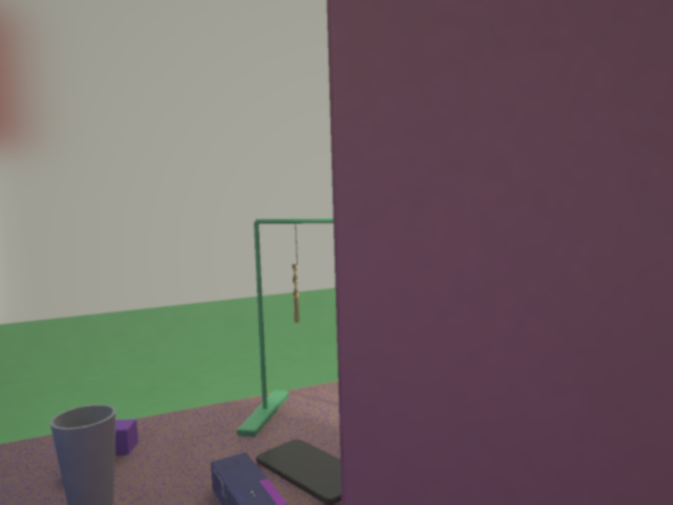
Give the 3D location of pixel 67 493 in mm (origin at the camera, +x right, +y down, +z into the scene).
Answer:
(-309, 278, 648)

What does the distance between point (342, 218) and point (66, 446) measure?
56.7cm

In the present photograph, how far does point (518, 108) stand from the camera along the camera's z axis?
0.19m

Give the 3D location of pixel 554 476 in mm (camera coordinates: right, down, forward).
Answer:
(83, 85, 205)

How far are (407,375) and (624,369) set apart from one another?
79mm

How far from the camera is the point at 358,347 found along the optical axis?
21.7 centimetres

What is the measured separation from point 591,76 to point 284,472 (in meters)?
0.65

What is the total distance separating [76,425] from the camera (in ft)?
2.25

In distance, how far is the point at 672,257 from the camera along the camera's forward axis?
186 millimetres

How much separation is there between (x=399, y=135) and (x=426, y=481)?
0.14 metres

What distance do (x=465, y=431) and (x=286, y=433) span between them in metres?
0.68

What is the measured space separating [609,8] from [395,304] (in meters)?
0.13

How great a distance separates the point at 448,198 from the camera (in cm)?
20.2

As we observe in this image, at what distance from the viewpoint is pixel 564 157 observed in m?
0.19

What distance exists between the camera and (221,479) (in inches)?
25.65

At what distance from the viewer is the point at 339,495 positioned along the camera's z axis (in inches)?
25.82

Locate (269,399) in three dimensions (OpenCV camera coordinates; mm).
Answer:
(-114, 252, 951)

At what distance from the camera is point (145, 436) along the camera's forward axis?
0.86 m
